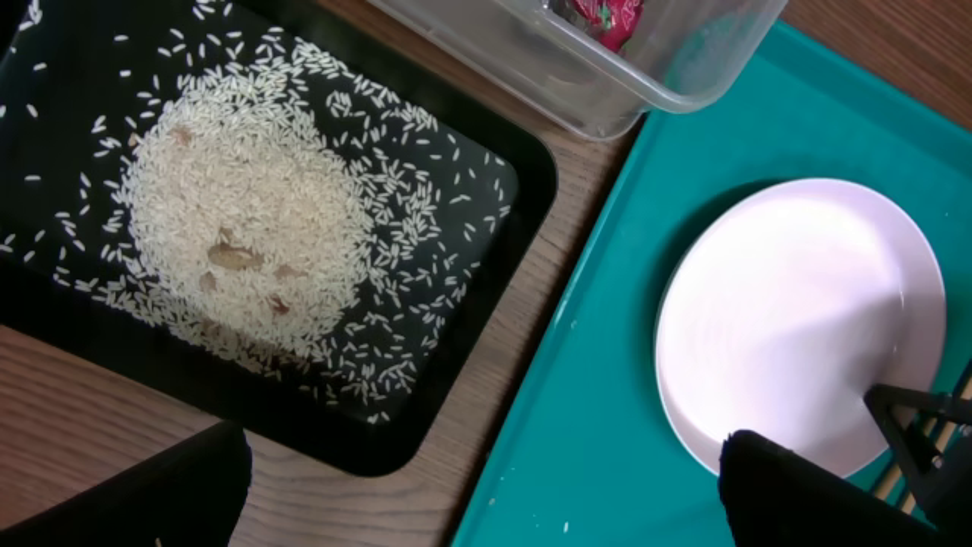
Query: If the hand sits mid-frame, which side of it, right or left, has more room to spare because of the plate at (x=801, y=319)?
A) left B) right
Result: A)
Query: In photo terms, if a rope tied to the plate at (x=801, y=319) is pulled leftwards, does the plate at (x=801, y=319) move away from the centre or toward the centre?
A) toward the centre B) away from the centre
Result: A)
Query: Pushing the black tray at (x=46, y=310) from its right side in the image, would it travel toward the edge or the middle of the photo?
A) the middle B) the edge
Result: B)
